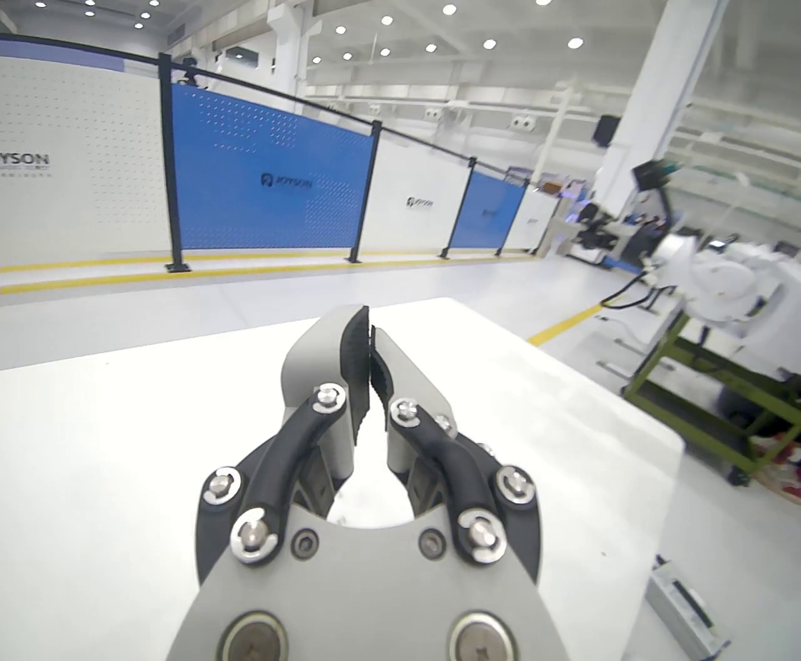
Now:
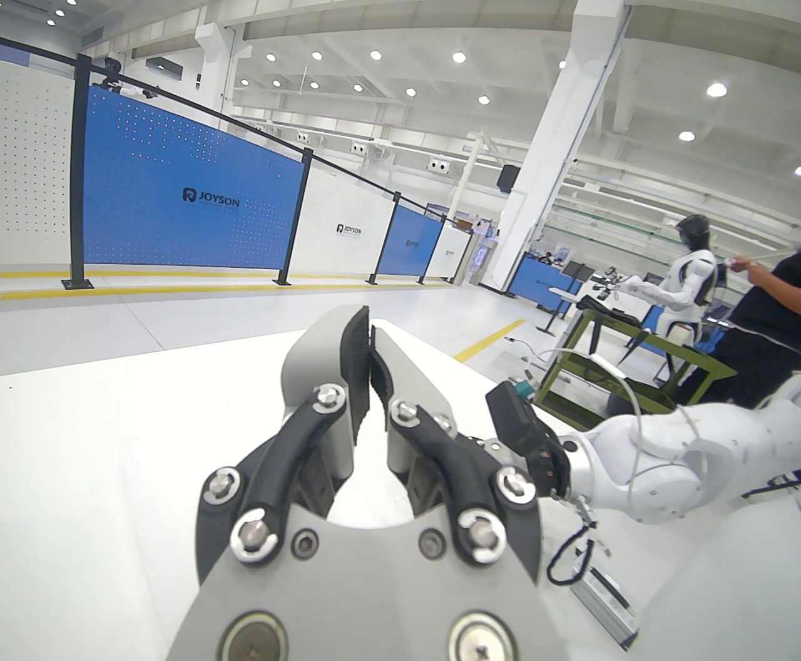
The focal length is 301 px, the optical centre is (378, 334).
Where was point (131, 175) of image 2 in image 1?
[216, 165]
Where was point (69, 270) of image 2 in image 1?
[171, 255]
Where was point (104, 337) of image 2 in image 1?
[200, 314]
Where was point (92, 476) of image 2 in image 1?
[169, 443]
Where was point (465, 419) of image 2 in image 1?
[533, 411]
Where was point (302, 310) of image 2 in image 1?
[372, 288]
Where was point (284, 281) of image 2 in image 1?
[355, 259]
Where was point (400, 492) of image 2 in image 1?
hidden
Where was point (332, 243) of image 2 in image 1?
[403, 218]
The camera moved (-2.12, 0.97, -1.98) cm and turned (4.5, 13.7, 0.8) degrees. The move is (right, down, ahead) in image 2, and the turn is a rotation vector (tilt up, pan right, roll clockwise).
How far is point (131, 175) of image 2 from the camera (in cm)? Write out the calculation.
In image 1: (216, 165)
Lens distortion: too large to triangulate
Depth ≈ 158.4 cm
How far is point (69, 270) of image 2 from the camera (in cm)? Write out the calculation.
In image 1: (171, 255)
Lens distortion: too large to triangulate
Depth ≈ 155.1 cm
